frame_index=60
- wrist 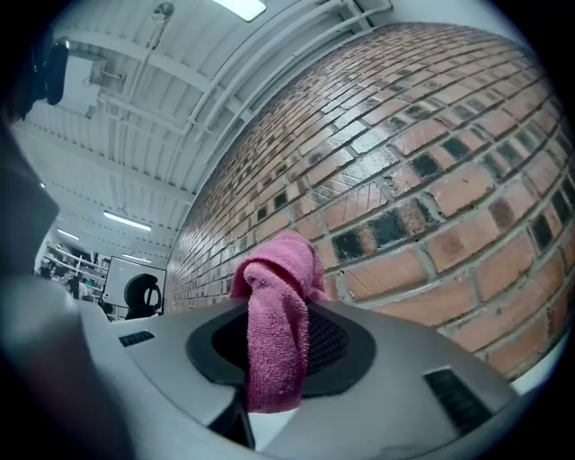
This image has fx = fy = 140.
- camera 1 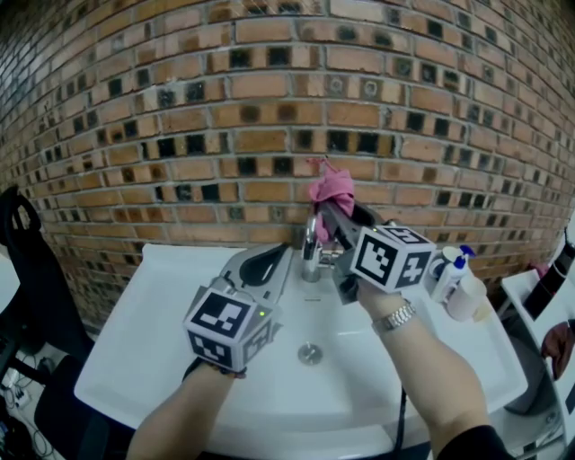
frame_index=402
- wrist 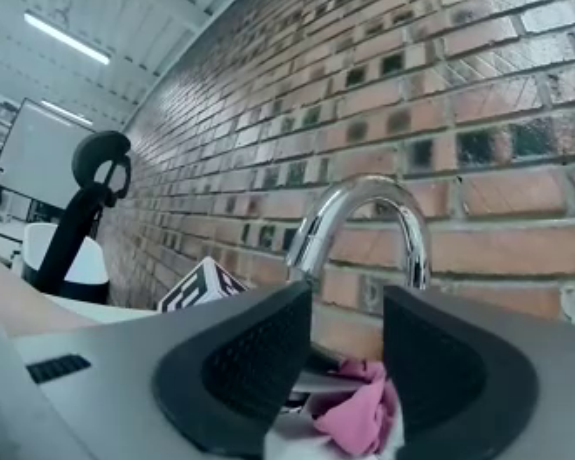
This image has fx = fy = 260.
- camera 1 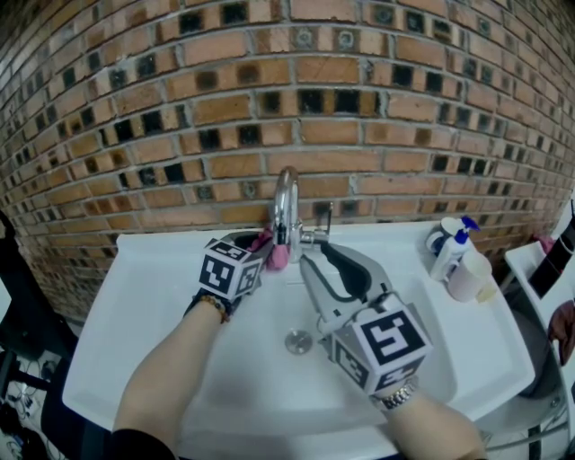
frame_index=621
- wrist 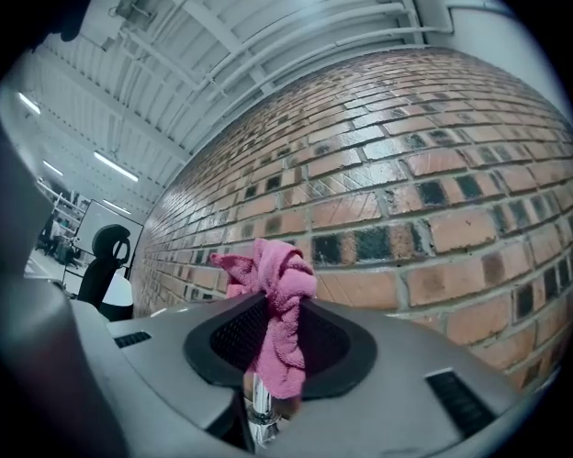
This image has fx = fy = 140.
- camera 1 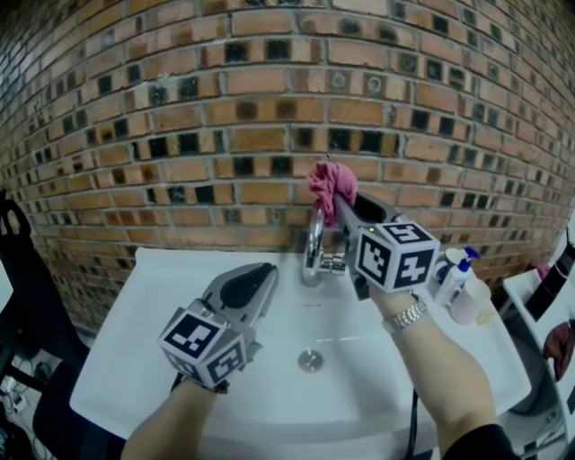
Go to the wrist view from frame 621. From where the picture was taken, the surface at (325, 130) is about 32 cm away.
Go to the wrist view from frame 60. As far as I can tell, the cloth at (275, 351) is 6 cm from the camera.
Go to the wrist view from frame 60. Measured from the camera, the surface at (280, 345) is 7 cm away.
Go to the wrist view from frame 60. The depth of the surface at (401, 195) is 17 cm.
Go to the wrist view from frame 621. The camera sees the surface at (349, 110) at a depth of 31 cm.
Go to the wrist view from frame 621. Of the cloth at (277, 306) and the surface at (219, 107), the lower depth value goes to the cloth at (277, 306).
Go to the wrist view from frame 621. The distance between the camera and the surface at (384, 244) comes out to 17 cm.
